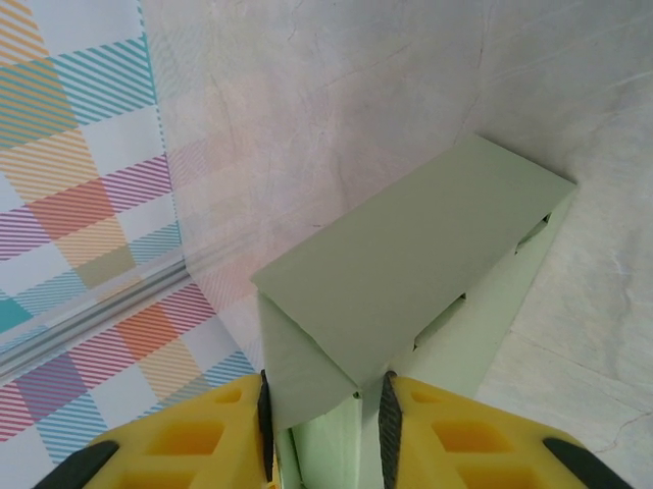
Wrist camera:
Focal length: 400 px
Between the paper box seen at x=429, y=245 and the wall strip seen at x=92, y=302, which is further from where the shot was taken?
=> the wall strip
